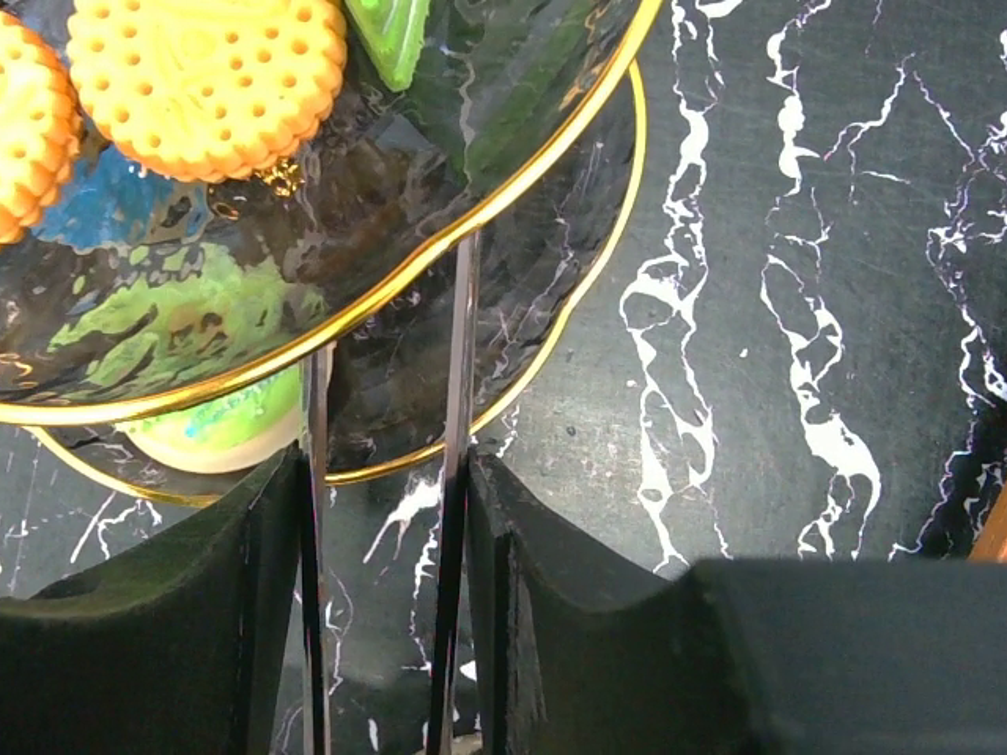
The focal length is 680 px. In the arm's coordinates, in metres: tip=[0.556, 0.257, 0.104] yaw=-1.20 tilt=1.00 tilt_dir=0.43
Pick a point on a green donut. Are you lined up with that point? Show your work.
Green donut: pixel (213, 427)
Going straight down, the gripper lands at: (408, 467)
Offset right in the image ≈ -0.054 m
Offset up in the image ≈ 0.011 m
Image right, in the arm's axes = (cos(yaw), sin(yaw)) = (cos(-1.20), sin(-1.20)) = (0.362, -0.932)
Image up, in the arm's axes = (-sin(yaw), cos(yaw)) = (0.932, 0.362)
Move = offset right * image right + offset up * image up = -0.054 * (0.362, -0.932) + 0.011 * (0.932, 0.362) = (-0.009, 0.054) m
Goal = tip + move = (0.556, 0.257) + (-0.009, 0.054) = (0.547, 0.311) m
Length of the move = sqrt((-0.009)^2 + 0.054^2) = 0.055 m
Lined up (within 0.02 m)? 0.055 >= 0.02, so no
